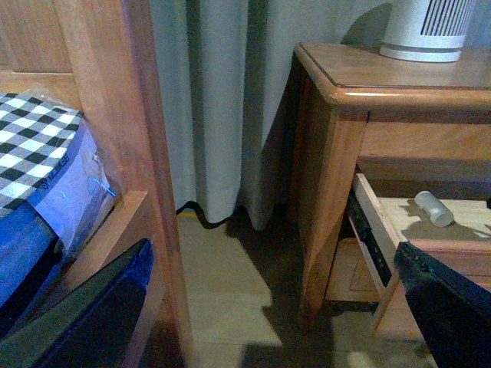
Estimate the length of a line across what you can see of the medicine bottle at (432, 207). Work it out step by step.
True span ≈ 5.5 cm
Edges: (418, 193), (449, 224)
Span in pixels = √((449 − 418)² + (224 − 193)²) = 44 px
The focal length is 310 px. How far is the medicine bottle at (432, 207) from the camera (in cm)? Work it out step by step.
Distance = focal length × true span / span in pixels = 310 × 5.5 / 44 = 38.8 cm
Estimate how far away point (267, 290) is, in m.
0.718
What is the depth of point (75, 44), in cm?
26.1
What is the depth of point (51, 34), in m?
0.274
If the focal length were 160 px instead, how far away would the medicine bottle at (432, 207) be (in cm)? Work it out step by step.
Distance = focal length × true span / span in pixels = 160 × 5.5 / 44 = 20.0 cm
